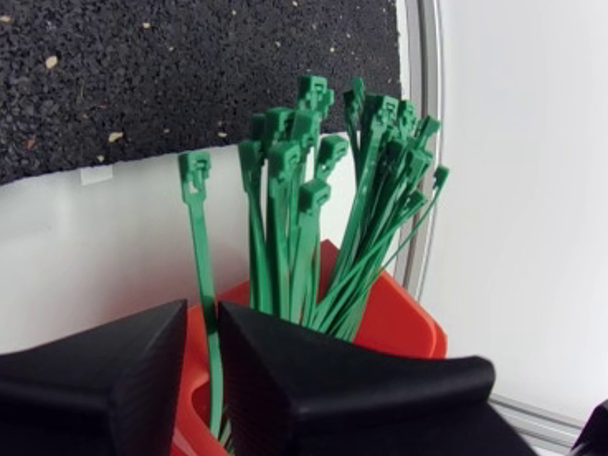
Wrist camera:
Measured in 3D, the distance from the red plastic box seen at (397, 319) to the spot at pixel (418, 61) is 13.6in.
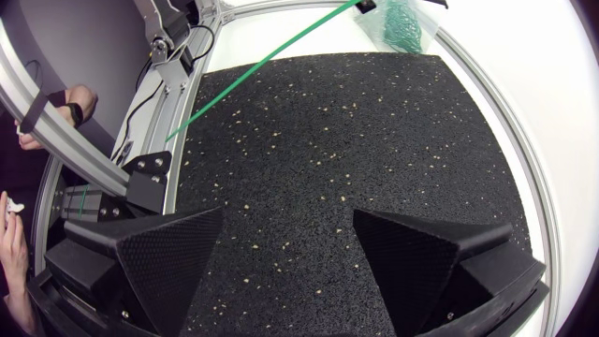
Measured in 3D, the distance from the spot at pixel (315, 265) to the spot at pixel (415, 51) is 20.2in.
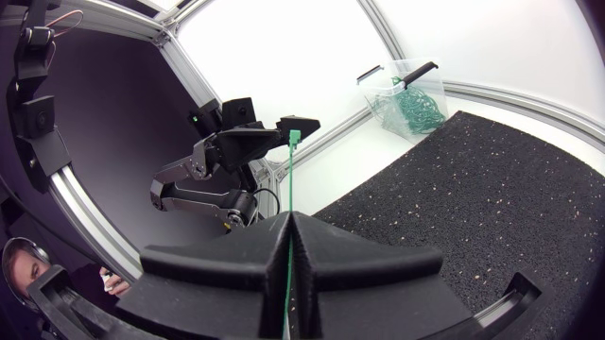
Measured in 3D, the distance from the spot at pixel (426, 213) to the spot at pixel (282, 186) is 21.7in.
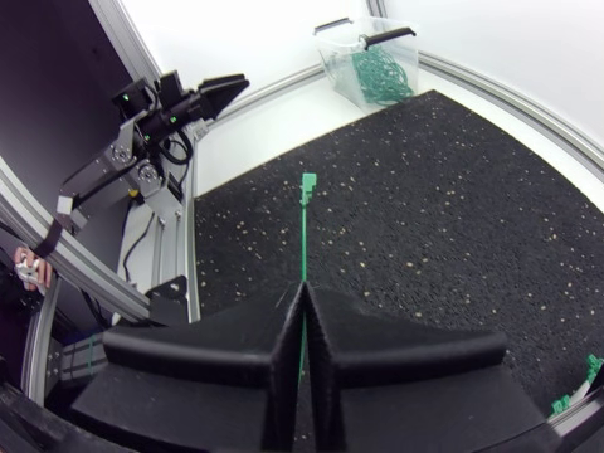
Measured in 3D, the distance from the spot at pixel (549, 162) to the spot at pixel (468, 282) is 11.3in.
